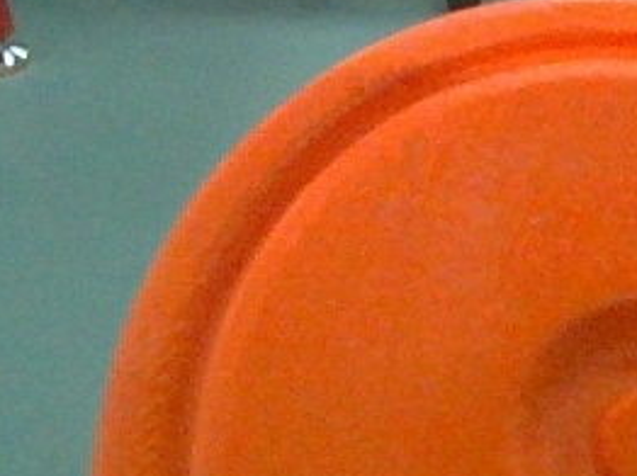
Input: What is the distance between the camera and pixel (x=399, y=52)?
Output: 8 cm.
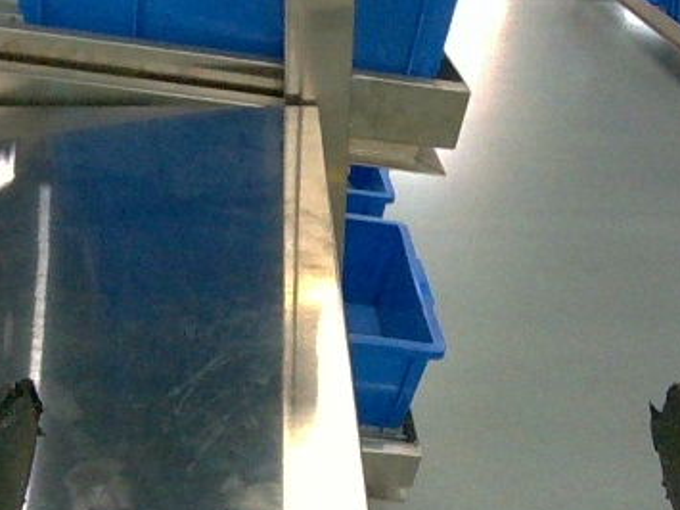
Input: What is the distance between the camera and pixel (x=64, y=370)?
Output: 41 cm.
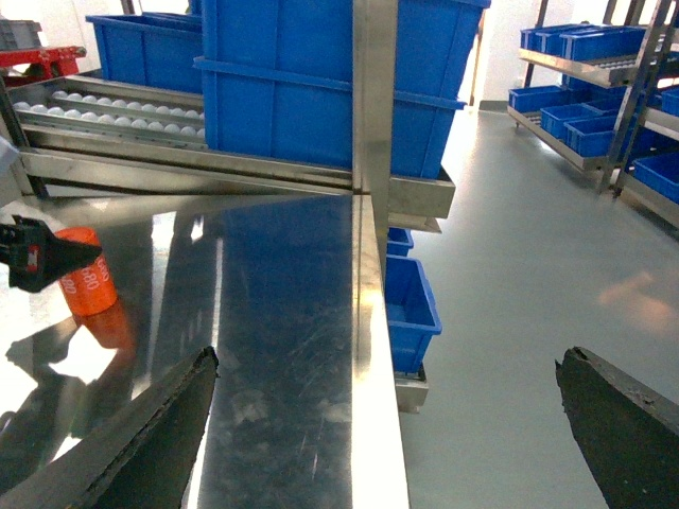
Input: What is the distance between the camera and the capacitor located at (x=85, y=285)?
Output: 44 cm.
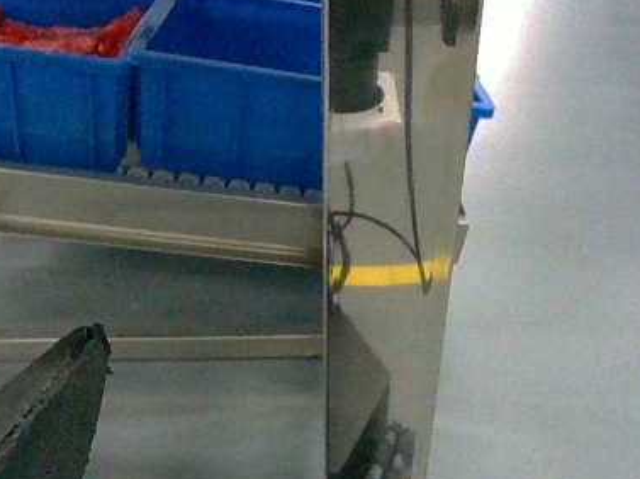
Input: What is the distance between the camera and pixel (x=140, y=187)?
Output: 88 cm.
